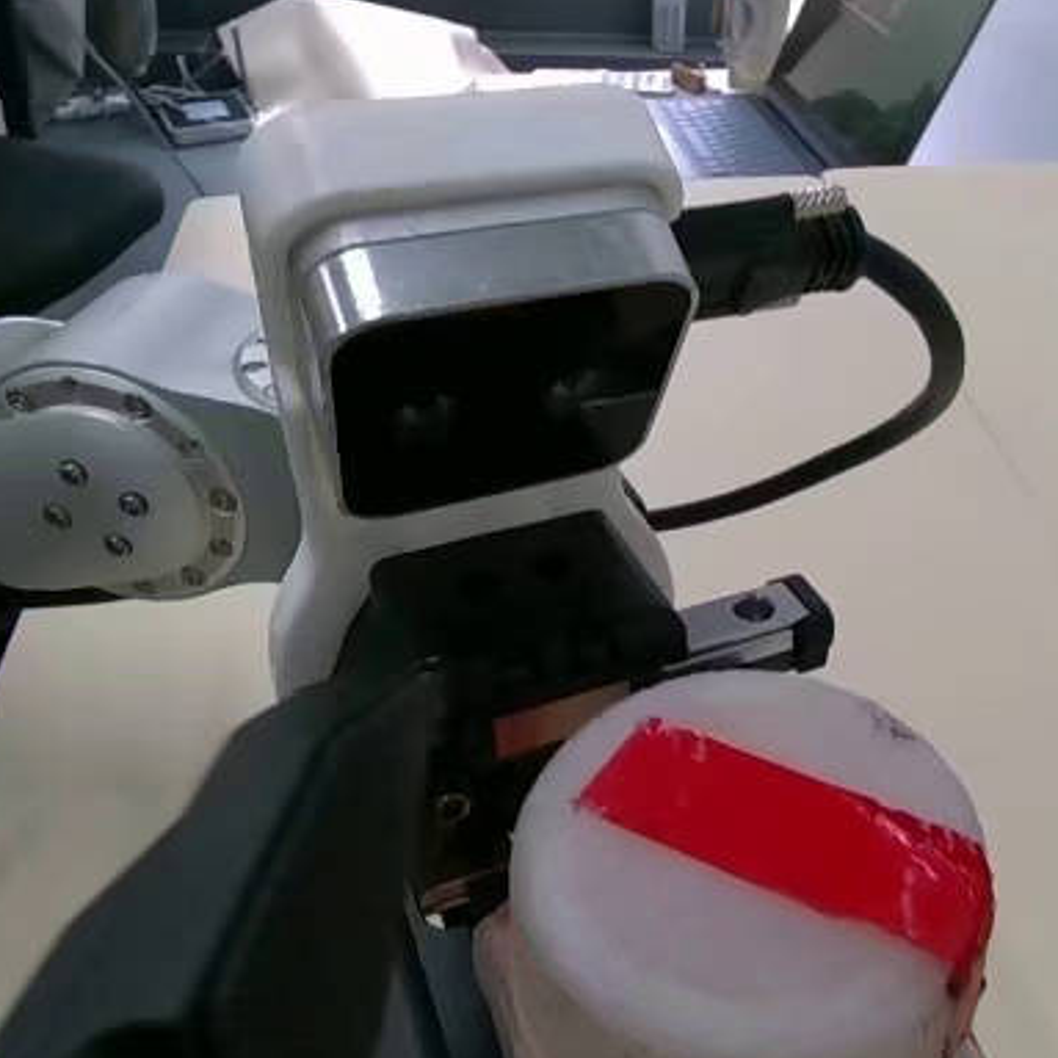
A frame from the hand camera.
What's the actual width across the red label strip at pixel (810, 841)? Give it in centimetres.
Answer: 1.1cm
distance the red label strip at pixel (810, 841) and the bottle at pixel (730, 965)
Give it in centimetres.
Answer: 1.3cm
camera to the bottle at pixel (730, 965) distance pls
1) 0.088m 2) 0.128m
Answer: 1) 0.088m
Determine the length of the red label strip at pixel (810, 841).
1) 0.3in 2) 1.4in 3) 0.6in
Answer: 2) 1.4in
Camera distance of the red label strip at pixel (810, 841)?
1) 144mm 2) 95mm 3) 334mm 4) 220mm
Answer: 2) 95mm
